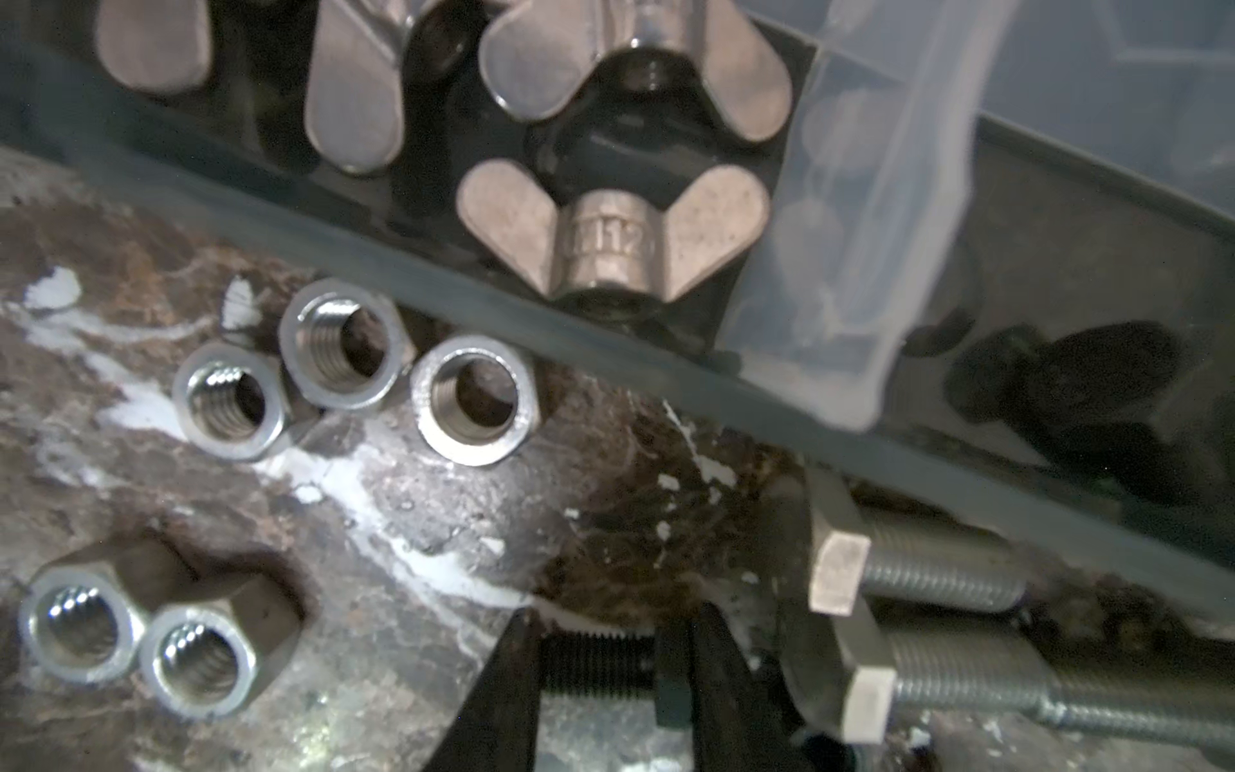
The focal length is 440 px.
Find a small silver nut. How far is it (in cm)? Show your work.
Location: (220, 639)
Edges: (178, 596), (261, 692)
Span in pixels = sqrt((261 - 178)**2 + (692 - 596)**2) = 127 px
True span ~ 2.5 cm
Depth = focal length * true span / span in pixels = 440 * 2.5 / 127 = 8.7 cm
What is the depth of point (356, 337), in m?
0.092
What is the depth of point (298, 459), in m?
0.096
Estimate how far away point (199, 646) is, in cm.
9.2
